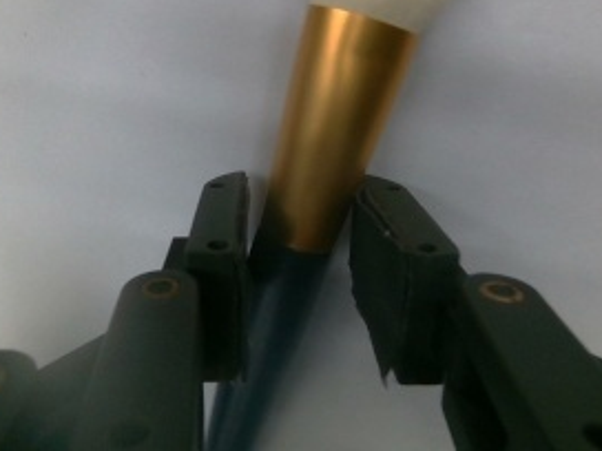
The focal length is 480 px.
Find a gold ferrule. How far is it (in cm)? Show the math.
Location: (355, 49)
Opposite edges: (289, 247), (366, 16)
Size in pixels = sqrt((366 - 289)^2 + (247 - 16)^2) = 243 px
Physical size: about 4.1 cm
Distance = focal length * physical size / size in pixels = 480 * 4.1 / 243 = 8.1 cm
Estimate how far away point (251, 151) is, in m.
0.110
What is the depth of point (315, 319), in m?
0.119
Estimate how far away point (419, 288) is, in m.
0.069
